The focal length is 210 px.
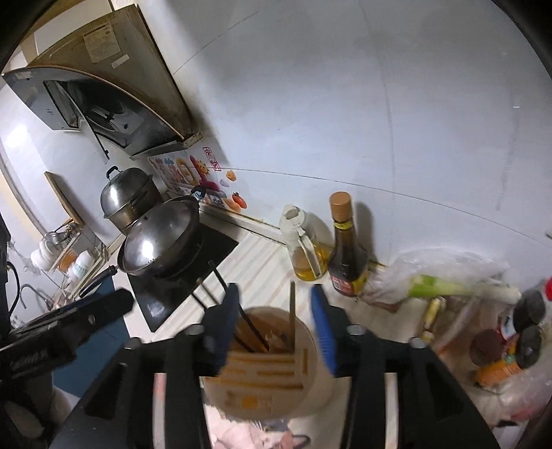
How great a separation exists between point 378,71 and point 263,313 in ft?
1.042

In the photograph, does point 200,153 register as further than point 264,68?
Yes

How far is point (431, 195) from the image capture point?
0.231 m

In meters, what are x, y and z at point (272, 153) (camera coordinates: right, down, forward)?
(-0.006, -0.156, 0.385)

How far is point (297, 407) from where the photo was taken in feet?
0.525

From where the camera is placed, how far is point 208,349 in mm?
71

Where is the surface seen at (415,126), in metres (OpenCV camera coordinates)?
(0.161, -0.126, 0.184)

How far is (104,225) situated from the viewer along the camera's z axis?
93.9 cm

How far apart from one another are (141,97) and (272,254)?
52.2cm

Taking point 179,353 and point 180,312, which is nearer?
point 179,353

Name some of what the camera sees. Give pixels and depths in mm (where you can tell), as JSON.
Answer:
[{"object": "dark sauce bottle", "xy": [345, 256], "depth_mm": 356}, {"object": "green leek", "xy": [449, 287], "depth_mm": 235}, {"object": "pale chopstick", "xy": [292, 311]}, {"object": "holder", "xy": [269, 366], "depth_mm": 200}, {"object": "oil bottle", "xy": [304, 242], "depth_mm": 397}]

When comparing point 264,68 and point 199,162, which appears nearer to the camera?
point 264,68

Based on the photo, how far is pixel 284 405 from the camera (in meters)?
0.164

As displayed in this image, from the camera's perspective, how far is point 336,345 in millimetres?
73

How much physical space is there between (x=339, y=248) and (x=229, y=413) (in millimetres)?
299

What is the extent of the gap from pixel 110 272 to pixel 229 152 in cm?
51.7

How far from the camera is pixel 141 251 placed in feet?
1.827

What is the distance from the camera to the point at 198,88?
0.357 m
